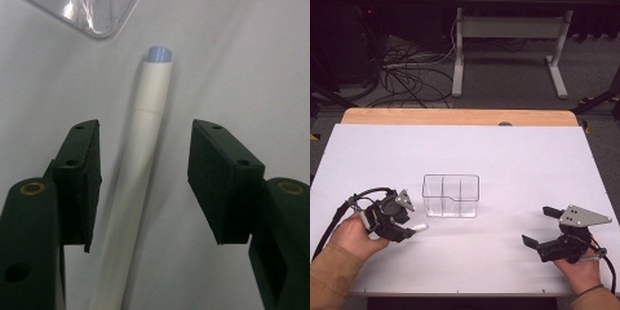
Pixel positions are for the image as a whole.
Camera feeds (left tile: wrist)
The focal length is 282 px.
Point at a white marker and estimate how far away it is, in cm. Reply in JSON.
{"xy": [137, 168], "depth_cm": 11.8}
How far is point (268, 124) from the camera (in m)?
0.128
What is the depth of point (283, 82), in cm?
12.9
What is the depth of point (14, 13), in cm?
13.2
